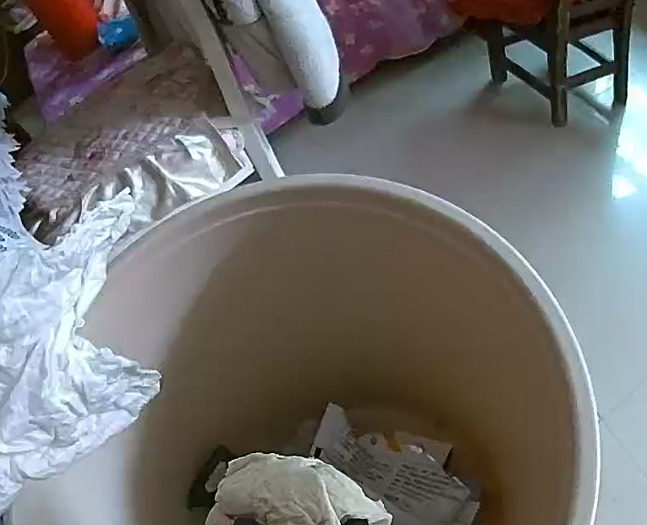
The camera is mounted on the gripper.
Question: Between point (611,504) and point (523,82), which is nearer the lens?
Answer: point (611,504)

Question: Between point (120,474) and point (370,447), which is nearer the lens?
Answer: point (120,474)

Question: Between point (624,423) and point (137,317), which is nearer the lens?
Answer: point (137,317)

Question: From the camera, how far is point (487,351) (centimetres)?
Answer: 24.0

